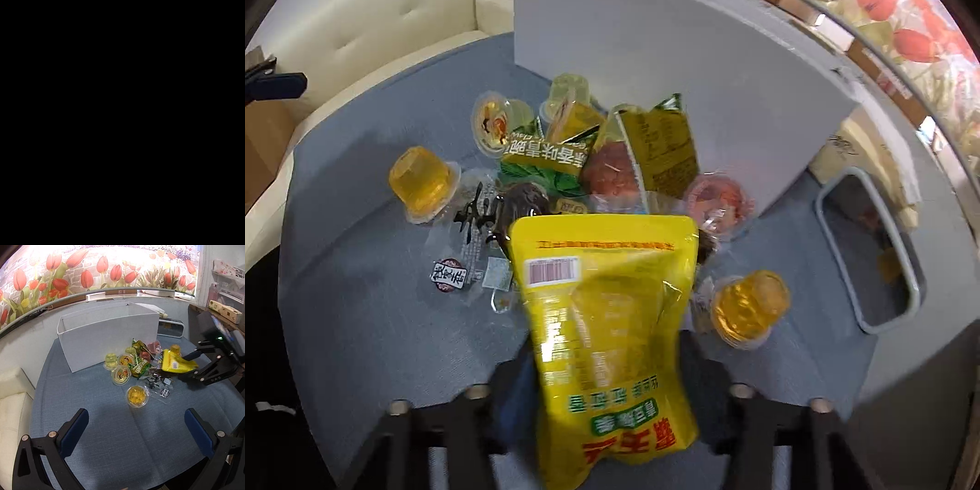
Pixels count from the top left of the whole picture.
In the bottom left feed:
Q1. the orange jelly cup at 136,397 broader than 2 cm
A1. Yes

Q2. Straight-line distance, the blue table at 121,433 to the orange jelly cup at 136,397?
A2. 7.5 cm

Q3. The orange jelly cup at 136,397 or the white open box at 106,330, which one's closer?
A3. The orange jelly cup

